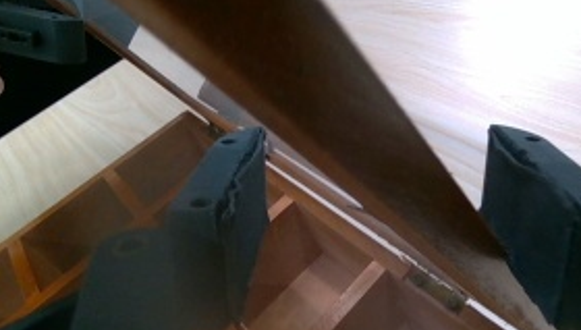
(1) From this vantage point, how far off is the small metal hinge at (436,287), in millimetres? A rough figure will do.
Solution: 174
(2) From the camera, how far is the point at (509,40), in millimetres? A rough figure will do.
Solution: 336
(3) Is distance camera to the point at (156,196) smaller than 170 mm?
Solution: Nope
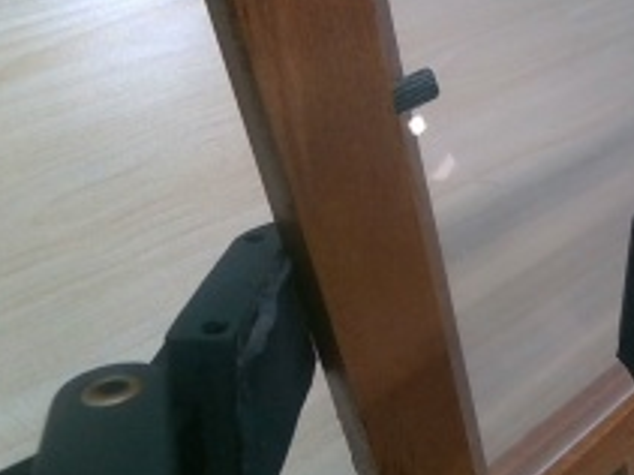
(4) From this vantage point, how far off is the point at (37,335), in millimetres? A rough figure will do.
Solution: 192
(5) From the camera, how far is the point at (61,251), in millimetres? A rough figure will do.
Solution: 208
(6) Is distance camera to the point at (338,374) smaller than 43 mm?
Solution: Nope
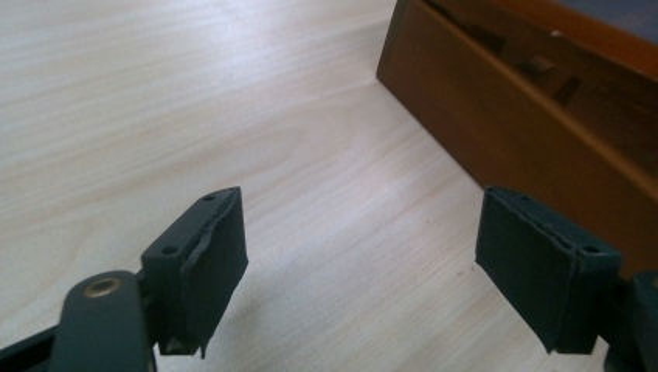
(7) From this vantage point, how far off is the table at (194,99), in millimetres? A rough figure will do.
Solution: 170
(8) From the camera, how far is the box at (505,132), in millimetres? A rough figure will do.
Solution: 138
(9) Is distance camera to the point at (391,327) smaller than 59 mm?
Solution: Nope
